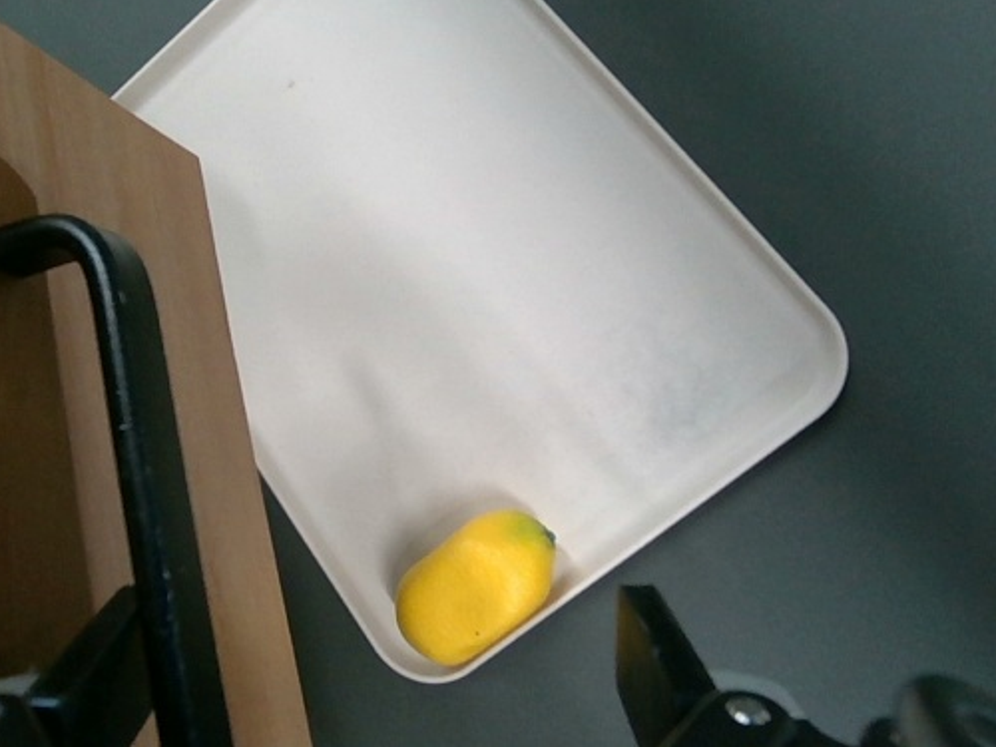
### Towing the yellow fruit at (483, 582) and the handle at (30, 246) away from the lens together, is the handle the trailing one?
Yes

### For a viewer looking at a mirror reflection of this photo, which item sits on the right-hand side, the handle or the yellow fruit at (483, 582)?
The handle

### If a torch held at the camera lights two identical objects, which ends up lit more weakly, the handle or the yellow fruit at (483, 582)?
The yellow fruit

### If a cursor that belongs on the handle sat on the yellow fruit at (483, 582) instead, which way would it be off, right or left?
Right

